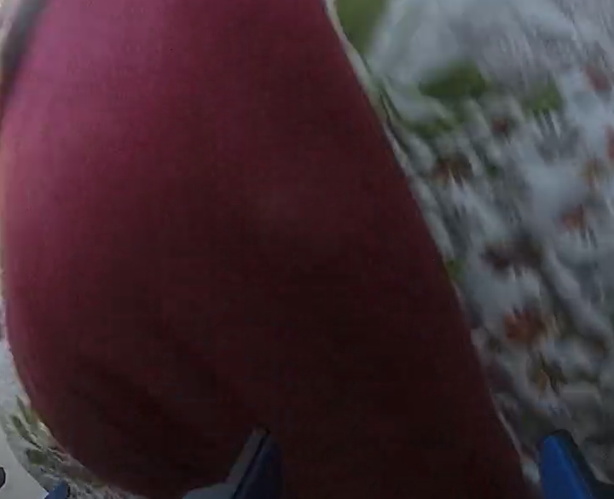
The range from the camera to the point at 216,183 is 17 centimeters.
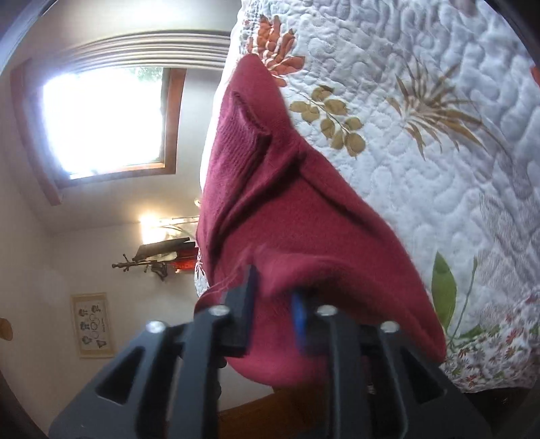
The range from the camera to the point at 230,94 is 21 centimeters.
